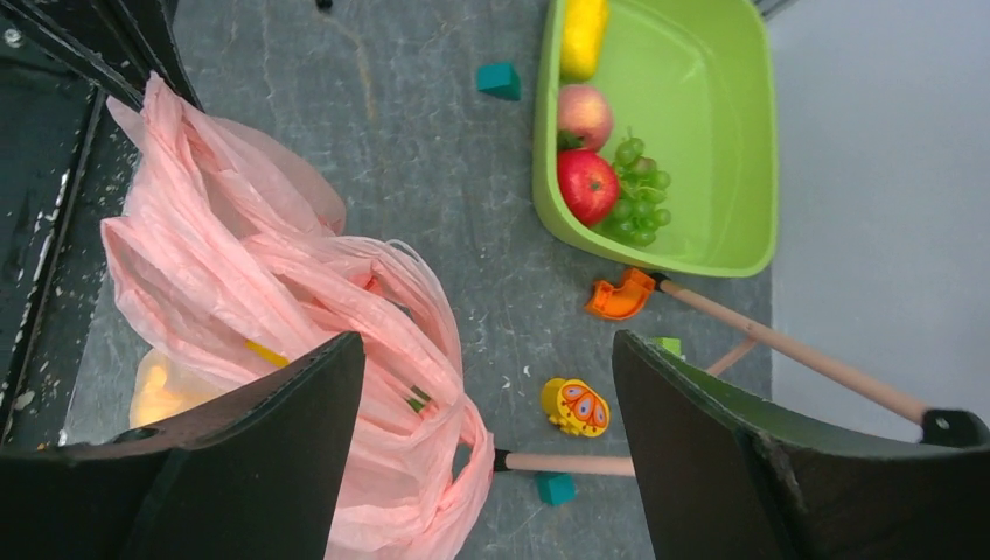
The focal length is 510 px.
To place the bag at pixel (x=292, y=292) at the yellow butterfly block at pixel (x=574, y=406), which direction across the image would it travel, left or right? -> Right
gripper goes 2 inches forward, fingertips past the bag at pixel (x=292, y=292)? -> Yes
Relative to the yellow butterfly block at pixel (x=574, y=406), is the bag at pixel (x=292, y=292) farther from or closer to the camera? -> Closer
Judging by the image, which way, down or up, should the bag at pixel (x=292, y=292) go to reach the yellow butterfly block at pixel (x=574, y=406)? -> Down
